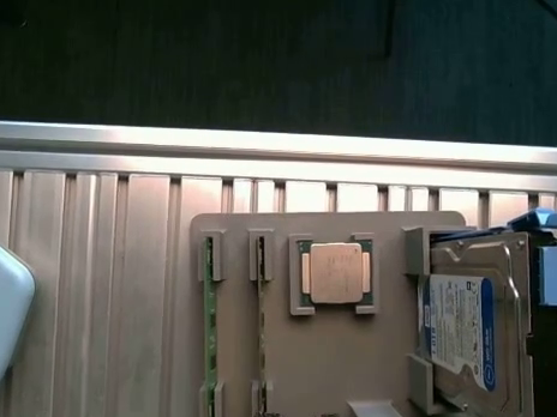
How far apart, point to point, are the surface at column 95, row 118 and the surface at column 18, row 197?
91.6 centimeters.
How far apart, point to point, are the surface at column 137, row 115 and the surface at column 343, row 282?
100.9 centimeters.
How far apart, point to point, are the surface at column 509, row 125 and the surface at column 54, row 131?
120.7 centimeters.
